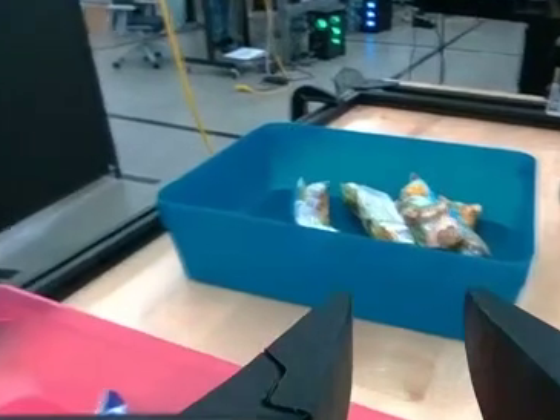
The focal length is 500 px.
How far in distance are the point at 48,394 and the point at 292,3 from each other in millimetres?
3131

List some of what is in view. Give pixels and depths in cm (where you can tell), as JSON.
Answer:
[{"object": "red bin", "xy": [46, 365], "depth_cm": 26.8}, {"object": "blue bin", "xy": [355, 227]}]

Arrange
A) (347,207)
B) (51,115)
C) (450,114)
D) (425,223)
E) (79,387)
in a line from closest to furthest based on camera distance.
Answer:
(79,387) → (425,223) → (347,207) → (450,114) → (51,115)

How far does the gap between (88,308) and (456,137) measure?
1.456 feet

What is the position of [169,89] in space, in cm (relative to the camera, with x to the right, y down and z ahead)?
(-59.6, -66.7, 288.5)

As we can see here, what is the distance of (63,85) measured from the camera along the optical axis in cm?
181.1

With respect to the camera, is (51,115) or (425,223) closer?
(425,223)

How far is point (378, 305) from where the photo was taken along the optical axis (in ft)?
1.01

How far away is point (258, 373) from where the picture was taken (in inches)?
2.72

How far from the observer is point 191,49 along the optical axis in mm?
3365

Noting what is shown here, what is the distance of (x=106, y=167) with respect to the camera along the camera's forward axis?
2033mm

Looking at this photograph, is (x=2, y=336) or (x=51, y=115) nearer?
(x=2, y=336)

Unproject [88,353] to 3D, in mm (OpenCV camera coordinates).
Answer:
(-87, 66, 244)

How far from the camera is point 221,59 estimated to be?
10.162 feet

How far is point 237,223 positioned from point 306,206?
106mm

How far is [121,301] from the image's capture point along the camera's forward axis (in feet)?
1.18

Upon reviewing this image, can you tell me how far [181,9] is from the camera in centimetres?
344.2

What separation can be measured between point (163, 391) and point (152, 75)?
10.307 feet
